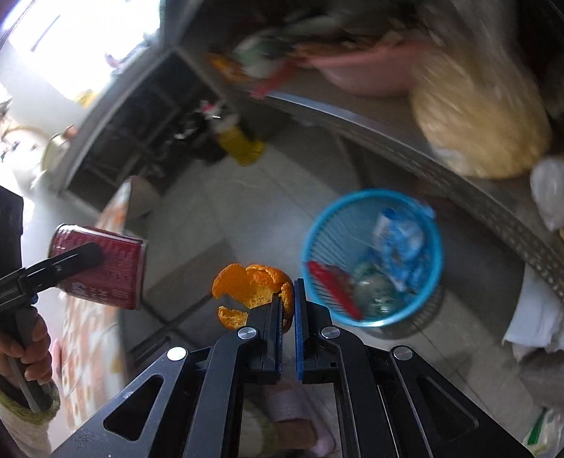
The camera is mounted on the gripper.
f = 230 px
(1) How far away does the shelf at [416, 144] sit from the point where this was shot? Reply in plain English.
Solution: The depth of the shelf at [416, 144] is 8.0 inches.
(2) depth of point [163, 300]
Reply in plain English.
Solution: In camera coordinates, point [163, 300] has a depth of 35.9 inches.
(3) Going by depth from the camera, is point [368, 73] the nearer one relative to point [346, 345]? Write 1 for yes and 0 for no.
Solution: 0
